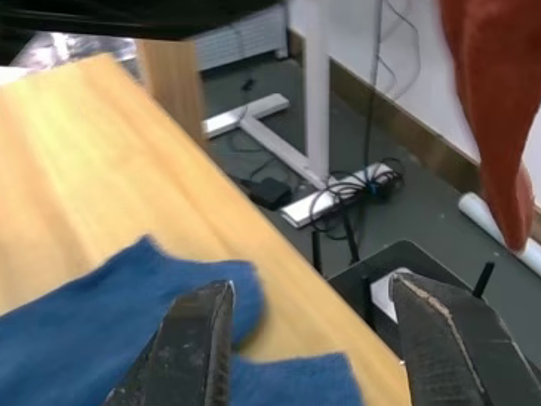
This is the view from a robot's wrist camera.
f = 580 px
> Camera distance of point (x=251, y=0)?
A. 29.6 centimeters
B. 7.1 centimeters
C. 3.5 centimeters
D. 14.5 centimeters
D. 14.5 centimeters
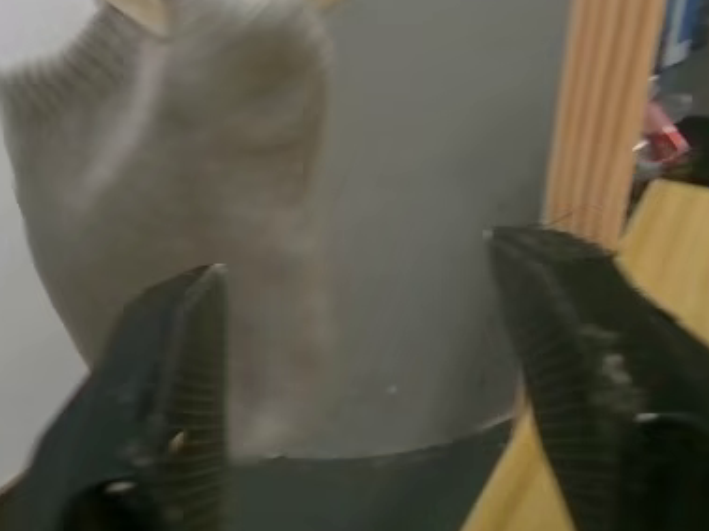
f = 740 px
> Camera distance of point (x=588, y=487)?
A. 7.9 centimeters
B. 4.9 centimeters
A. 7.9 centimeters
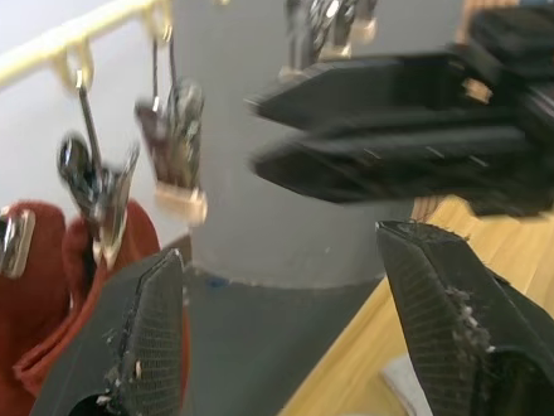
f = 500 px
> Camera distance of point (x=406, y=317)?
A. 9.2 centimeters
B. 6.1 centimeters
A. 9.2 centimeters
